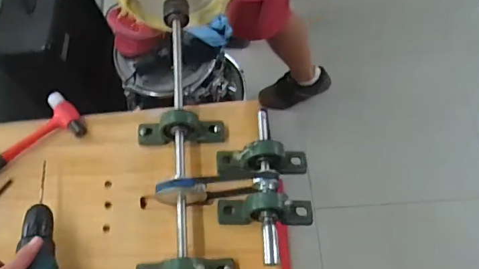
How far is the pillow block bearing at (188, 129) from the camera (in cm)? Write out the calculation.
Edge pixels: (137, 131), (225, 127)
True size ≈ 12.4 cm
Size in pixels = √((225 − 137)² + (131 − 127)²) = 88 px
Focal length ≈ 440 px
Distance = focal length × true size ÷ size in pixels = 440 × 12.4 ÷ 88 = 62.0 cm
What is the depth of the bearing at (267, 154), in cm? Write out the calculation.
Edge pixels: (216, 157), (306, 156)
True size ≈ 11.9 cm
Size in pixels = √((306 − 216)² + (157 − 156)²) = 90 px
Distance = focal length × true size ÷ size in pixels = 440 × 11.9 ÷ 90 = 58.2 cm
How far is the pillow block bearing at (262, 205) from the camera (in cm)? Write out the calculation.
Edge pixels: (217, 208), (312, 209)
True size ≈ 12.1 cm
Size in pixels = √((312 − 217)² + (209 − 208)²) = 95 px
Distance = focal length × true size ÷ size in pixels = 440 × 12.1 ÷ 95 = 56.0 cm
